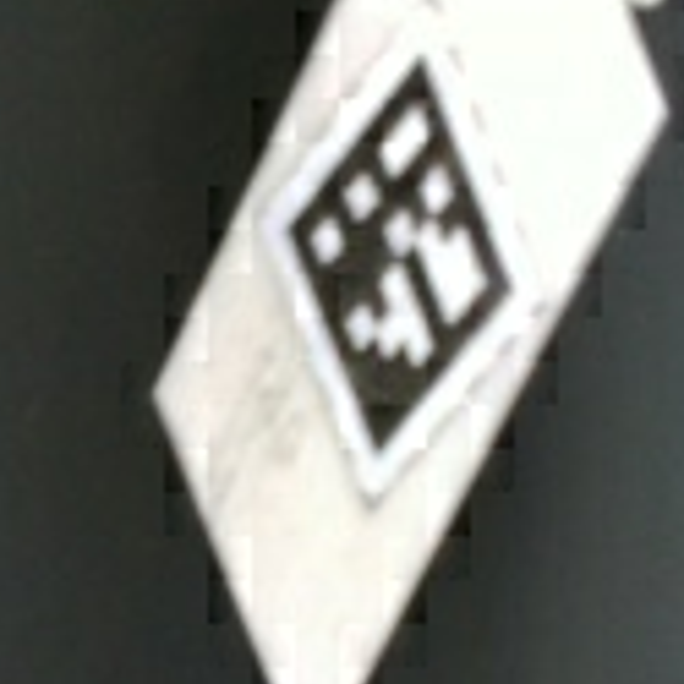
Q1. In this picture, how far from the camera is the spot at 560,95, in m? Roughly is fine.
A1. 0.10 meters

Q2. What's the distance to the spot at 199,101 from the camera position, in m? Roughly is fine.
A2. 0.14 meters

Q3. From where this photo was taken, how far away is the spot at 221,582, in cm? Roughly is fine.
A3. 15 centimeters

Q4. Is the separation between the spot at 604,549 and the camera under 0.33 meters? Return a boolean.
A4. true

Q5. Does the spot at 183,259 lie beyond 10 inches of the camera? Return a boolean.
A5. false

